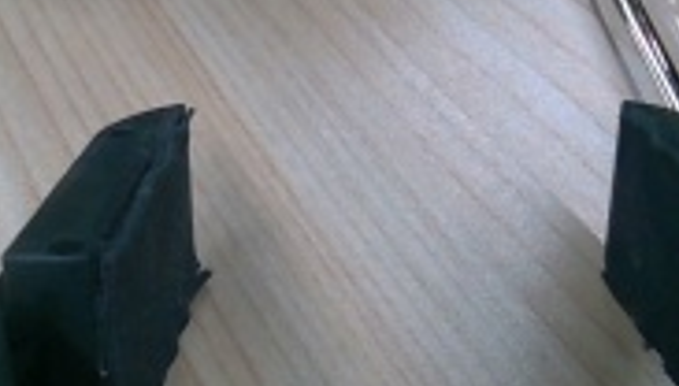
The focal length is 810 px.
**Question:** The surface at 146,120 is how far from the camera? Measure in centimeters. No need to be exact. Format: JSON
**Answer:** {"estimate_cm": 9}

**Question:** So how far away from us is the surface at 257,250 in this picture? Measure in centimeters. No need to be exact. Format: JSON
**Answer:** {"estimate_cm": 11}

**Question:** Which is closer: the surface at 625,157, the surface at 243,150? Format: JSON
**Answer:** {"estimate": "surface at 625,157"}

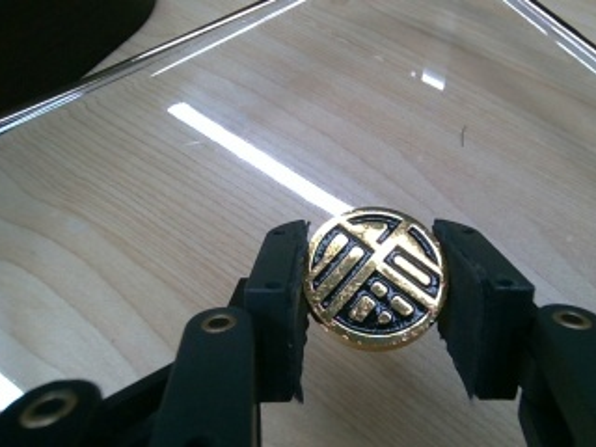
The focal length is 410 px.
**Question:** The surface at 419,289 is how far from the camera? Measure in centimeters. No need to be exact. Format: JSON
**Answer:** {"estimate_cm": 8}

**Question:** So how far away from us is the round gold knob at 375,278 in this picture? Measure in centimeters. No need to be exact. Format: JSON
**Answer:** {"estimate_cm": 9}

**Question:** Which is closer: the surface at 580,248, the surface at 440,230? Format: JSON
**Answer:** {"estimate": "surface at 440,230"}

